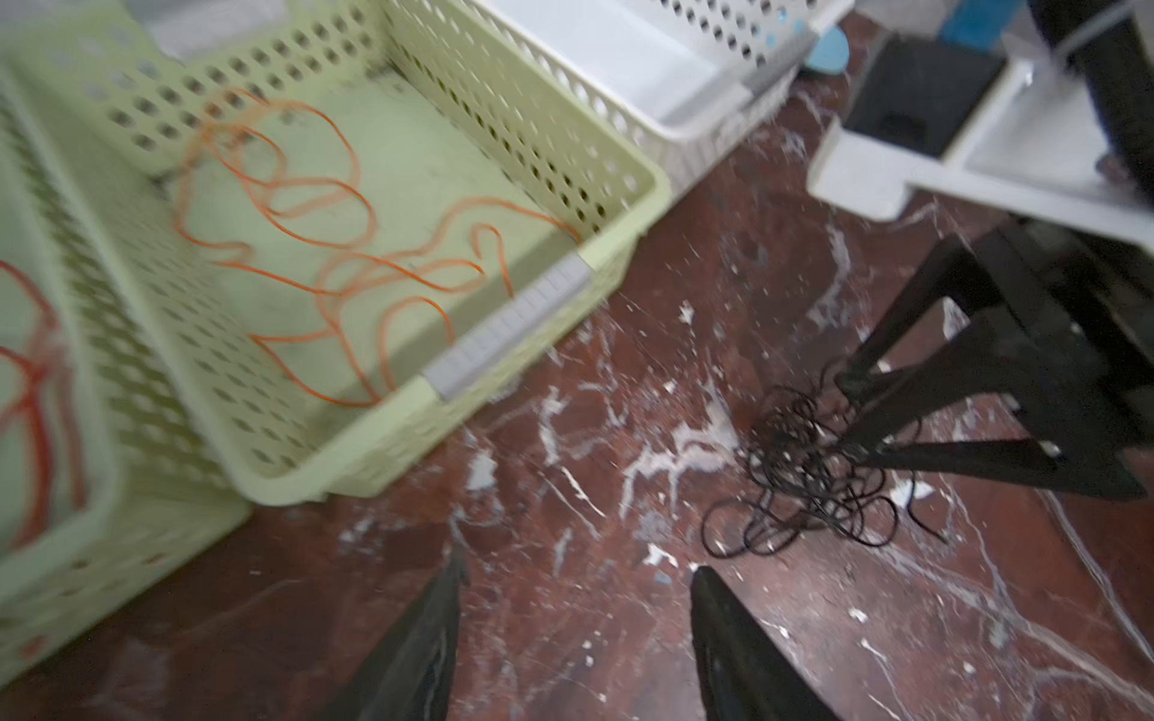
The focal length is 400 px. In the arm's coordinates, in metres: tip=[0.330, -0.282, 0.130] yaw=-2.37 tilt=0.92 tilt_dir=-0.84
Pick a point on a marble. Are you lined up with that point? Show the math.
Marble: at (999, 624)
Going straight down, the gripper lands at: (559, 580)
Gap right in the picture ≈ 0.228 m
Gap up in the picture ≈ -0.022 m
Picture right, in the arm's axes = (cos(yaw), sin(yaw)) = (cos(-2.37), sin(-2.37)) = (-0.717, -0.697)
Picture up, in the arm's axes = (-sin(yaw), cos(yaw)) = (0.697, -0.717)
Move = gap right × picture right + gap up × picture up = 0.228 × (-0.717, -0.697) + (-0.022) × (0.697, -0.717) = (-0.179, -0.143) m
Goal = tip + move = (0.330, -0.282) + (-0.179, -0.143) = (0.151, -0.425) m
Length of the move = √((-0.179)² + (-0.143)²) = 0.229 m
Lined up (within 0.02 m)? 0.229 ≥ 0.02, so no
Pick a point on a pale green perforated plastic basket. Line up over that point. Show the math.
Pale green perforated plastic basket: at (458, 124)
Going straight down, the gripper lands at: (559, 580)
Gap right in the picture ≈ -0.079 m
Gap up in the picture ≈ 0.293 m
Picture right, in the arm's axes = (cos(yaw), sin(yaw)) = (cos(-2.37), sin(-2.37)) = (-0.717, -0.697)
Picture up, in the arm's axes = (-sin(yaw), cos(yaw)) = (0.697, -0.717)
Move = gap right × picture right + gap up × picture up = -0.079 × (-0.717, -0.697) + 0.293 × (0.697, -0.717) = (0.261, -0.155) m
Goal = tip + move = (0.330, -0.282) + (0.261, -0.155) = (0.591, -0.437) m
Length of the move = √(0.261² + (-0.155)²) = 0.304 m
Lined up to begin with (within 0.02 m)? 0.304 ≥ 0.02, so no
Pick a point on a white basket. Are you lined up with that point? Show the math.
White basket: at (655, 61)
Going straight down, the gripper lands at: (559, 580)
Gap right in the picture ≈ 0.082 m
Gap up in the picture ≈ 0.382 m
Picture right, in the arm's axes = (cos(yaw), sin(yaw)) = (cos(-2.37), sin(-2.37)) = (-0.717, -0.697)
Picture up, in the arm's axes = (-sin(yaw), cos(yaw)) = (0.697, -0.717)
Move = gap right × picture right + gap up × picture up = 0.082 × (-0.717, -0.697) + 0.382 × (0.697, -0.717) = (0.207, -0.331) m
Goal = tip + move = (0.330, -0.282) + (0.207, -0.331) = (0.537, -0.613) m
Length of the move = √(0.207² + (-0.331)²) = 0.390 m
Lined up (within 0.02 m)? 0.390 ≥ 0.02, so no
